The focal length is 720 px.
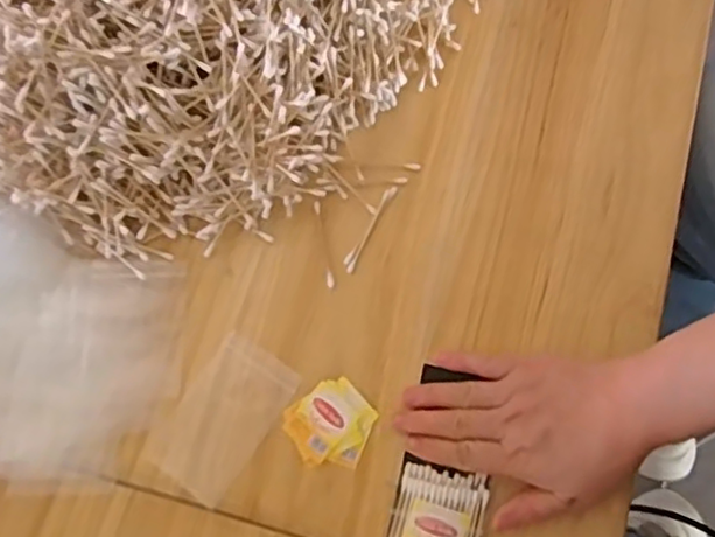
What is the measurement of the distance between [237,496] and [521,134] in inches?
13.27

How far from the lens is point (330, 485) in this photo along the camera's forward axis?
0.52 metres

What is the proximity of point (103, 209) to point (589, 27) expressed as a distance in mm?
417

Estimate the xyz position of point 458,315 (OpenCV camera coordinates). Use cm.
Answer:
(7.7, 3.3, 53.0)

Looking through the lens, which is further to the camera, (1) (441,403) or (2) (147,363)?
(2) (147,363)

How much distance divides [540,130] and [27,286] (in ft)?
1.32

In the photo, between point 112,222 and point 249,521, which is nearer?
point 249,521

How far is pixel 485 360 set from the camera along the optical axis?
1.675ft

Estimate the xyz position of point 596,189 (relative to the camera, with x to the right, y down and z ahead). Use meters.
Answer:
(0.186, -0.061, 0.532)

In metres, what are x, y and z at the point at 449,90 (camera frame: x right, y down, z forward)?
(0.079, -0.149, 0.584)

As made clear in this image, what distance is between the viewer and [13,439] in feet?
1.80

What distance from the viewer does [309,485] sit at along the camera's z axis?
521 millimetres

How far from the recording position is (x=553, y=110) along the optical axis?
0.56 m

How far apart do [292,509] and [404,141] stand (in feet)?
0.93

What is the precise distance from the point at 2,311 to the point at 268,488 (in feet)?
0.76

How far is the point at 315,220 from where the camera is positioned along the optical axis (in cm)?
57.2

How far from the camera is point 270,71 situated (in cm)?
54.7

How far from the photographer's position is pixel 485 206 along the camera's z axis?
0.55 m

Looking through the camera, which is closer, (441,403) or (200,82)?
(441,403)

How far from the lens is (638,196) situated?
0.53m

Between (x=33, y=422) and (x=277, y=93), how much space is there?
0.28 m
